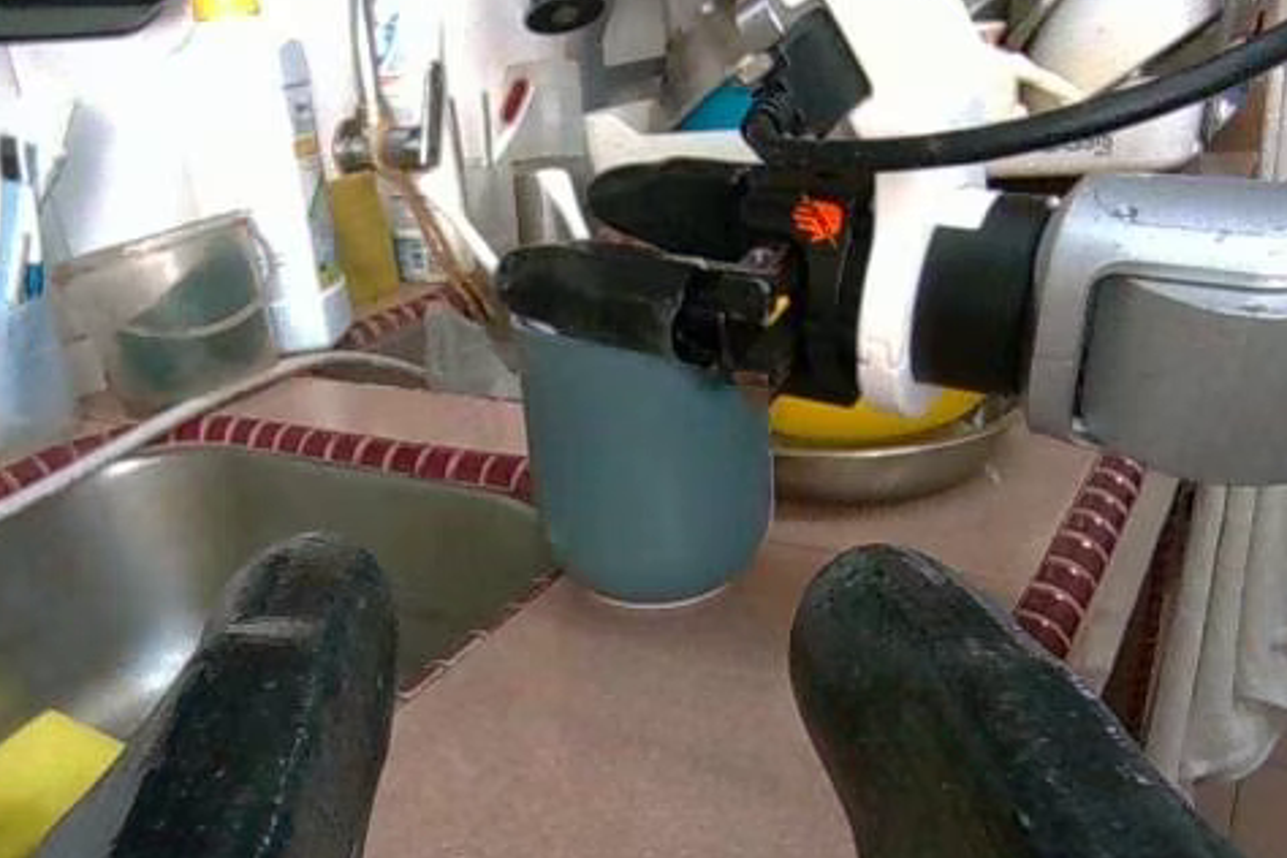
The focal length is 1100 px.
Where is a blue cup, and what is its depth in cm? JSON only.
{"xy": [650, 446], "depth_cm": 33.1}
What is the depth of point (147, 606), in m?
0.623
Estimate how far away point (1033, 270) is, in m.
0.246
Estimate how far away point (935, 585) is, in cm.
9.0
